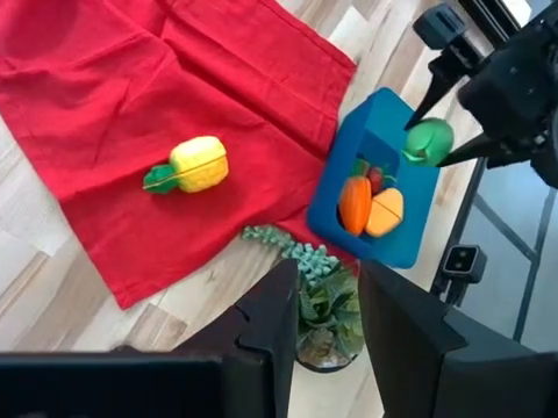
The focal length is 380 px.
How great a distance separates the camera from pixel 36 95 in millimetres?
333

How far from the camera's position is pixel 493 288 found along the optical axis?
1936mm

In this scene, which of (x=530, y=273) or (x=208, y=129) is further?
(x=530, y=273)

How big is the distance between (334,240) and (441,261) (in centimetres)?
21.4

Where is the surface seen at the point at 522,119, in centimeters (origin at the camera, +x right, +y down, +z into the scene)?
(16.7, -6.2, 24.7)

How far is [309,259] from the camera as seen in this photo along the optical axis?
37.4 cm

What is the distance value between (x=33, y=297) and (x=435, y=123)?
38.8cm

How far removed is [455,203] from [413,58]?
232 mm

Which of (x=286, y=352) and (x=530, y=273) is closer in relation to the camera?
(x=286, y=352)

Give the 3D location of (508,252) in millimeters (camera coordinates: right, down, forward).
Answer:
(1295, 246, 2042)

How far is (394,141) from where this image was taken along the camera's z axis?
0.506m

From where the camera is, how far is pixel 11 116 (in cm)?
32.4

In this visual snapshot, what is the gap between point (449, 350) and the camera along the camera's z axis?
58 millimetres

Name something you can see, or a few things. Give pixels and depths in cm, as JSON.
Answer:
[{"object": "green stem", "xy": [162, 179], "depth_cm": 35.1}]

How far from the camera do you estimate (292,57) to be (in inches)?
18.17

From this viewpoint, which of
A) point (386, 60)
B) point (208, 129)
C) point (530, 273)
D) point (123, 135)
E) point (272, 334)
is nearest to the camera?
point (272, 334)

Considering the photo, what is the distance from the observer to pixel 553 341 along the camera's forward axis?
2.135 m

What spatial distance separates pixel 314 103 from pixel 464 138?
0.956 feet
